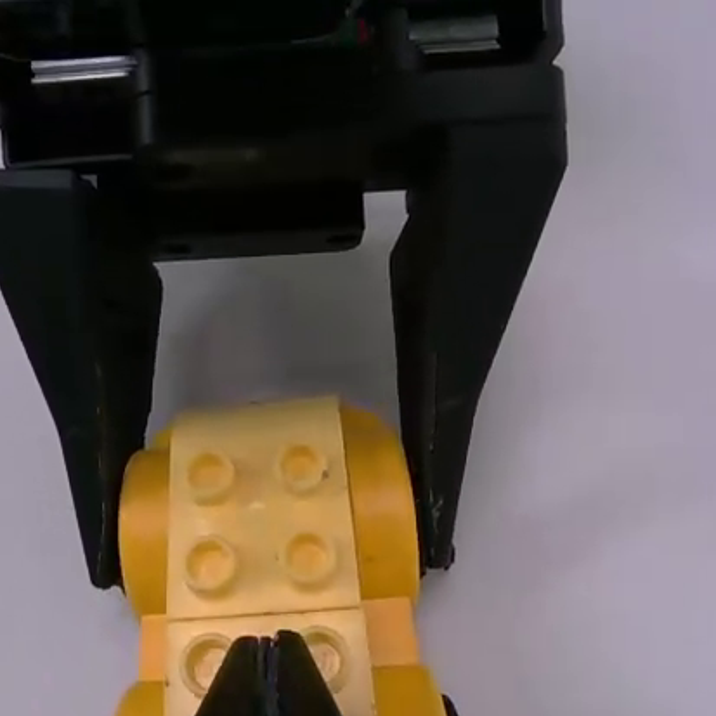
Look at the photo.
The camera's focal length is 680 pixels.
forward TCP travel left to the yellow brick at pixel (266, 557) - 2.6 cm.
